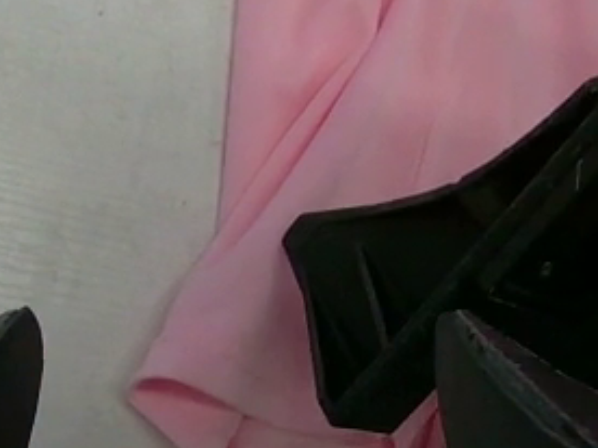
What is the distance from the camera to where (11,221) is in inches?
10.49

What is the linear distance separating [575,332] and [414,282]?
4.1cm

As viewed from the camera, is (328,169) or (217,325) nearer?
(217,325)

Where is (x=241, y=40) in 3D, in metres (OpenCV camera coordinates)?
(-0.021, -0.067, 0.312)

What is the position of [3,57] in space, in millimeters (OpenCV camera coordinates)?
(-96, -54, 272)

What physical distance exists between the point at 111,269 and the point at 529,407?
200 mm

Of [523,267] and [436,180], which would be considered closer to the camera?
[523,267]

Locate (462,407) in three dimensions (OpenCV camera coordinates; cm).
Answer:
(2.5, 2.8, 13.1)

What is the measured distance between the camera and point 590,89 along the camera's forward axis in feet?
0.58

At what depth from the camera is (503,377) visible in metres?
0.11

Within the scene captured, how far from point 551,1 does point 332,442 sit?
0.22 m

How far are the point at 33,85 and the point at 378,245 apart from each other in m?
0.13

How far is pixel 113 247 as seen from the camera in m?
0.28

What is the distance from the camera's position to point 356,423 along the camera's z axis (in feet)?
0.68

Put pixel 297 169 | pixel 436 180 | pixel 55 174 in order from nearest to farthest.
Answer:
pixel 55 174 < pixel 297 169 < pixel 436 180

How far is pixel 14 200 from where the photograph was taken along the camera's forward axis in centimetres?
26.7

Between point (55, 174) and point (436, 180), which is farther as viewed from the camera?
point (436, 180)

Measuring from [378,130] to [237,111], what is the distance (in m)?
0.06

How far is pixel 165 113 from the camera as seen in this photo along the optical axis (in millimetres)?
295

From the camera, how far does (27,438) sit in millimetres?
140

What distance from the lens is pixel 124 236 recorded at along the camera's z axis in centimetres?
28.3

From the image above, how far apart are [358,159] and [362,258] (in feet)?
0.33

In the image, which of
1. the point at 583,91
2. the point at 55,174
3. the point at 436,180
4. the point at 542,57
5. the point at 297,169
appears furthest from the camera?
the point at 542,57
